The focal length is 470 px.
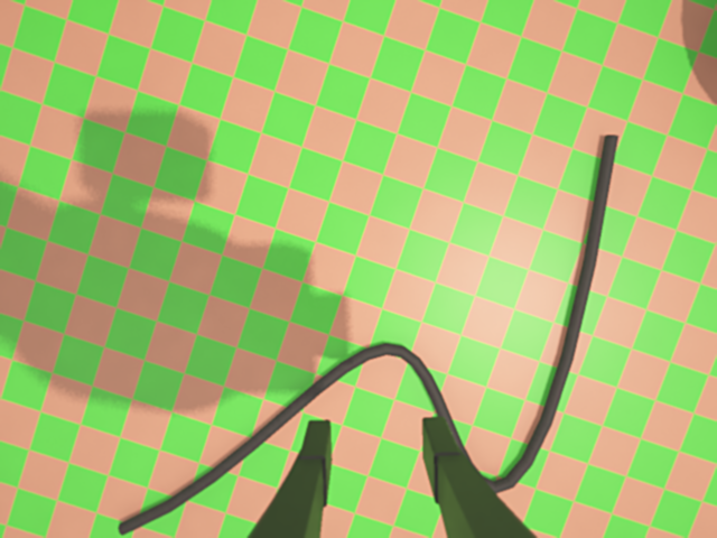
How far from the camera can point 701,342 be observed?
20.4 cm

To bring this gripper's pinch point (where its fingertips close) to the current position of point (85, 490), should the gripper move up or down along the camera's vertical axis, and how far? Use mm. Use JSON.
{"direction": "down", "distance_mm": 51}

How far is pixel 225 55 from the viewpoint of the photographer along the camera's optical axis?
0.195 m

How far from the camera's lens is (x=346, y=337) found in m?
0.203

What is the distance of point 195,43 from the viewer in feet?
0.639

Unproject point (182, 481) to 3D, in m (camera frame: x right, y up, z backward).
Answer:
(-0.077, -0.093, -0.206)

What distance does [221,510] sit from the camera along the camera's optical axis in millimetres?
207

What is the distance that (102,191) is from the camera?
0.198 meters

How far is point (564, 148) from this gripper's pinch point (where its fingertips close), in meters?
0.144

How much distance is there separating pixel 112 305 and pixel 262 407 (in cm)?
7.7

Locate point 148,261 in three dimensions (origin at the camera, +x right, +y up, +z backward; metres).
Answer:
(-0.089, 0.003, -0.200)

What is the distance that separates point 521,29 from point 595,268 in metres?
0.103

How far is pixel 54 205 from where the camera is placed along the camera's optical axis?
0.652 feet

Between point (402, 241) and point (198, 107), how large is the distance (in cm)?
10.2

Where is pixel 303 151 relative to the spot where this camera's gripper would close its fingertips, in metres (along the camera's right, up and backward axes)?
(-0.028, 0.095, -0.070)

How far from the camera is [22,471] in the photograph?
0.206 metres

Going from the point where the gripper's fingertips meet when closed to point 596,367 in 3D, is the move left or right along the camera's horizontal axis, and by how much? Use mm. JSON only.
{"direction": "right", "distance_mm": 98}

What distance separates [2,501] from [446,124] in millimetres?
251

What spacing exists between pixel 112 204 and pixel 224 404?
0.097m

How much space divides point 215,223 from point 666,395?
207 mm

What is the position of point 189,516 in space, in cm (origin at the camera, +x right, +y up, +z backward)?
(-7.4, -10.8, -20.7)

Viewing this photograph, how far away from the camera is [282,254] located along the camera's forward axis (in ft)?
0.657
